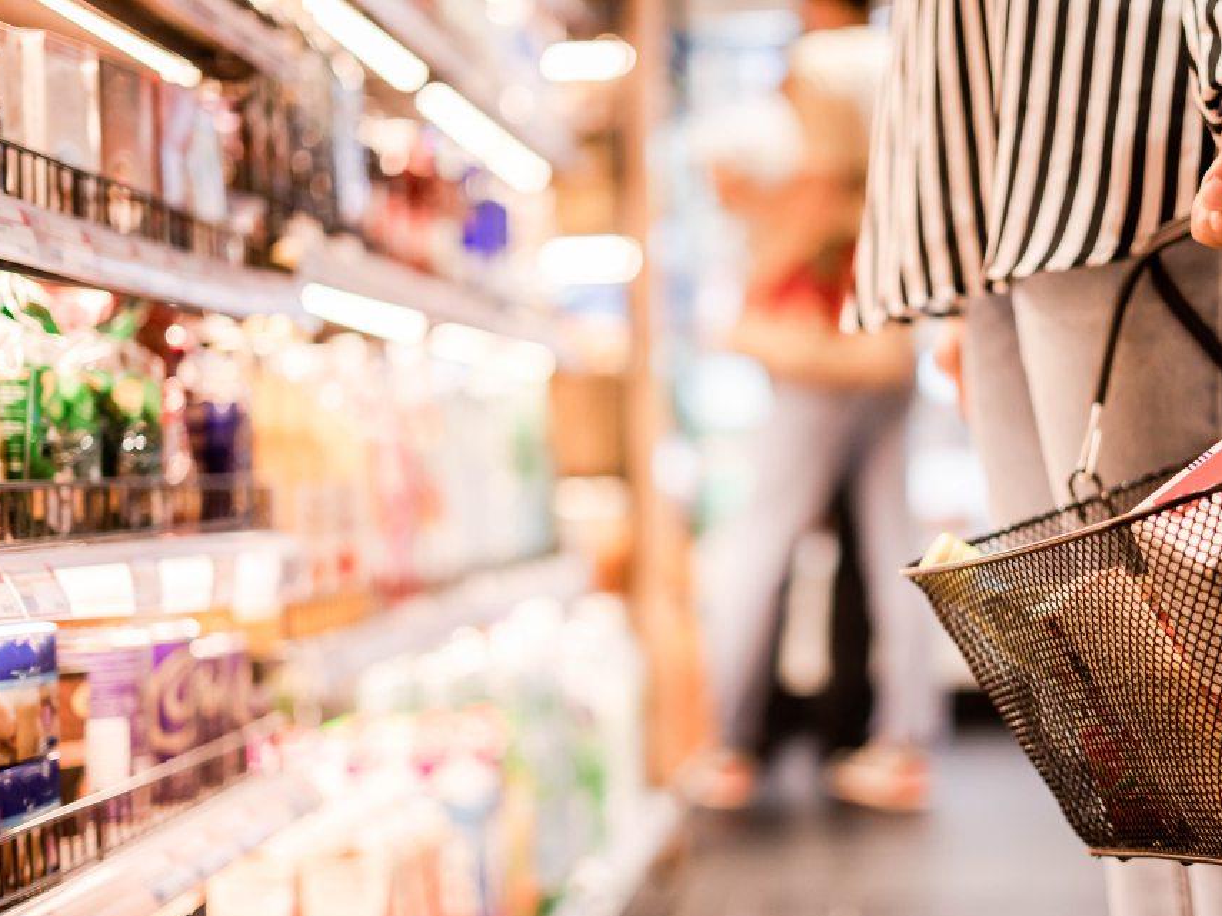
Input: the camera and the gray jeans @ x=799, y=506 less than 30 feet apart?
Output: Yes
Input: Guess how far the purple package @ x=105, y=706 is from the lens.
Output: 7.2 feet
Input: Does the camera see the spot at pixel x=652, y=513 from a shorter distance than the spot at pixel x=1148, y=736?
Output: No
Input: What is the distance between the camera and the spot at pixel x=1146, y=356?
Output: 6.9 feet
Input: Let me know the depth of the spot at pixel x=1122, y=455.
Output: 7.0 feet
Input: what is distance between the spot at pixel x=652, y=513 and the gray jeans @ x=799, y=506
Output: 1.0 feet
